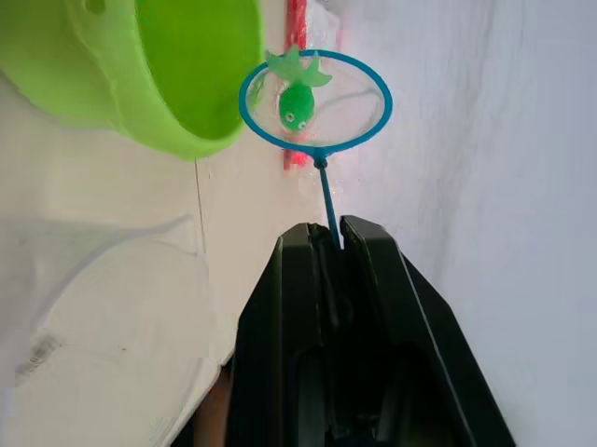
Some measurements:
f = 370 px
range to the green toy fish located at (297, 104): 17 centimeters
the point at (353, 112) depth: 19 centimeters
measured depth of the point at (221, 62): 21 centimeters
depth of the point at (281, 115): 17 centimeters
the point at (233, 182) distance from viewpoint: 40 centimeters
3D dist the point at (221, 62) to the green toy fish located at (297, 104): 7 centimeters
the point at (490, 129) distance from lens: 62 centimeters
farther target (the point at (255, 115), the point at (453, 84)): The point at (453, 84)
